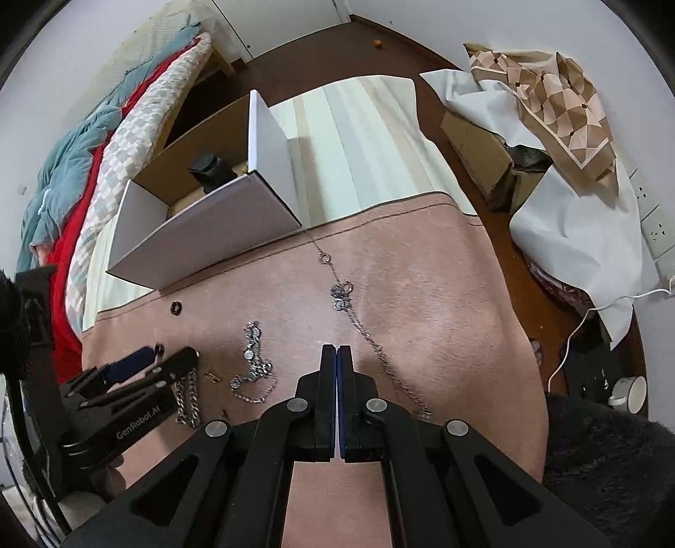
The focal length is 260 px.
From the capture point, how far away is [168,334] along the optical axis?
21.4cm

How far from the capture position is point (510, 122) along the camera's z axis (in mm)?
416

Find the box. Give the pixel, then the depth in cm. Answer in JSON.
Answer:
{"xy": [202, 235], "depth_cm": 17.3}

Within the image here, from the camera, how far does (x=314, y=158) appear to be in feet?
0.715

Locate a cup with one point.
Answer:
(631,394)

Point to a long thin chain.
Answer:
(358,320)

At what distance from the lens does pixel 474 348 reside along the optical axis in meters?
0.138

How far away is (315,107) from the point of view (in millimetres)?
245

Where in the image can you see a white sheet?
(561, 198)

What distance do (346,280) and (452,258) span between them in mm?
72

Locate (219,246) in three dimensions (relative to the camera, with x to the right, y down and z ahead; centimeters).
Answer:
(-9.3, -3.2, 19.3)

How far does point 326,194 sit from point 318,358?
0.416ft

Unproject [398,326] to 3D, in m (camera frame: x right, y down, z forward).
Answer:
(0.038, 0.025, 0.156)

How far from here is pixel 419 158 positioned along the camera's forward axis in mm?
186

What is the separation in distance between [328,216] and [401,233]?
59 millimetres

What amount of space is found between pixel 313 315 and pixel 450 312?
90 millimetres

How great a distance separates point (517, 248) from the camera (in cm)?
53.4

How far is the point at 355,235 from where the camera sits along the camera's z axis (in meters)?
0.182

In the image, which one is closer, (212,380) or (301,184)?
(212,380)

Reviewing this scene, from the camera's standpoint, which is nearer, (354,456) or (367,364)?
(354,456)

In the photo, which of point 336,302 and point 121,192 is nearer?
point 336,302

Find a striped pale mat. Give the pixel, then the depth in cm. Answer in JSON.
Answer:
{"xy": [358, 138], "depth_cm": 21.0}
